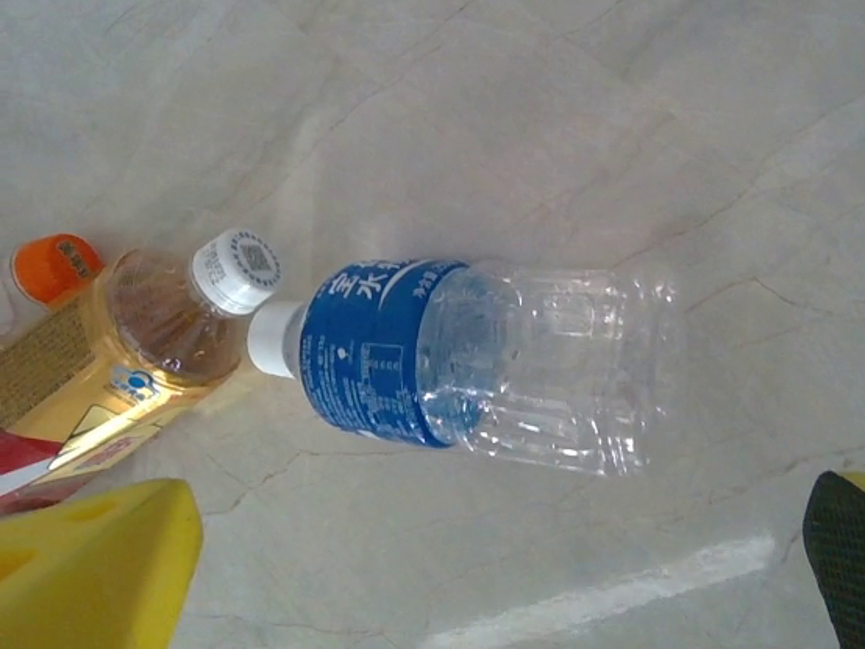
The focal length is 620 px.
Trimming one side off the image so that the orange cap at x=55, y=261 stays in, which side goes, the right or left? Right
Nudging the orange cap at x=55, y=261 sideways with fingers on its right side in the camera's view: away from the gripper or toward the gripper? Away from the gripper
